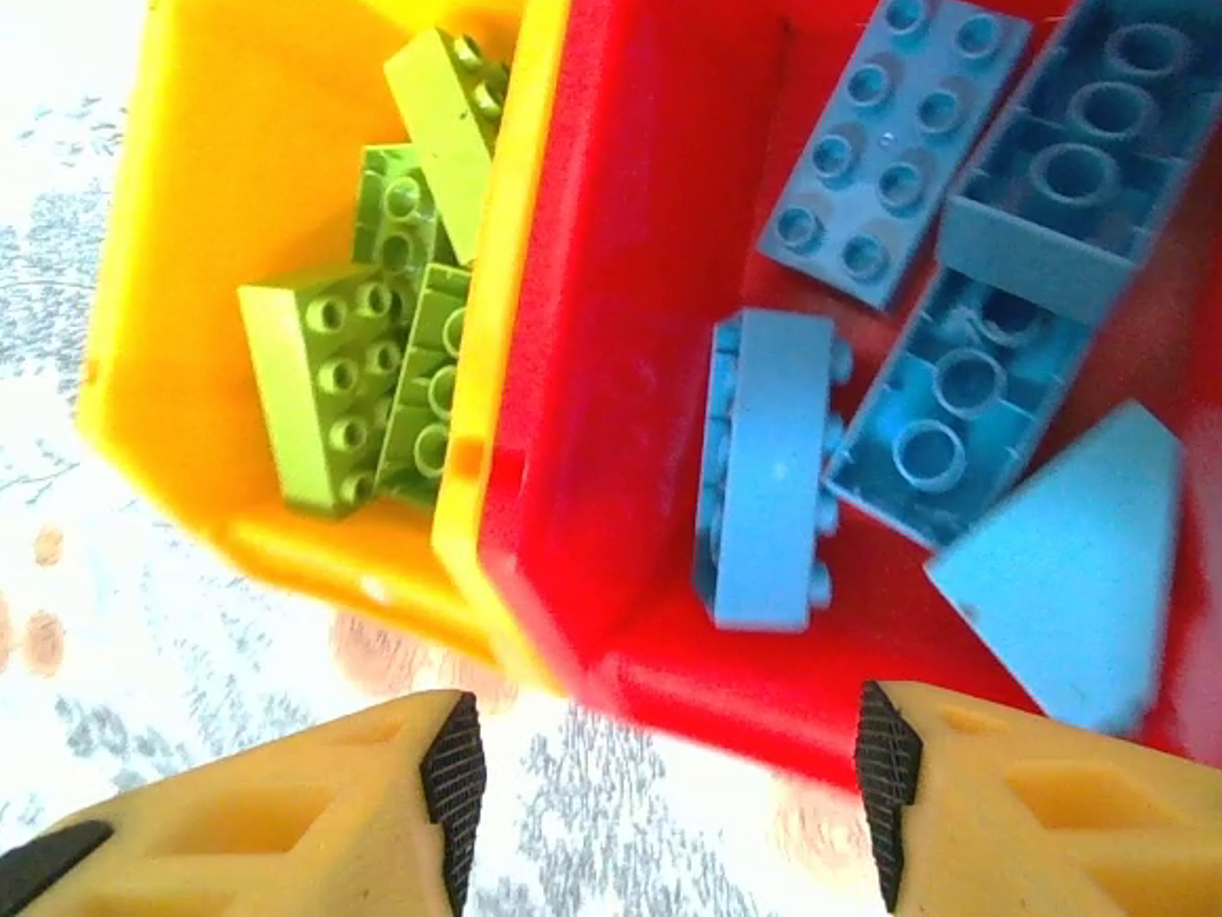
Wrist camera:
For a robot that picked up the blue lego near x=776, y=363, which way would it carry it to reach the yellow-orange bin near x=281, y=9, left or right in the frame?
left

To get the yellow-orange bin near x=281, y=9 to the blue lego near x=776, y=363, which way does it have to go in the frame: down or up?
down

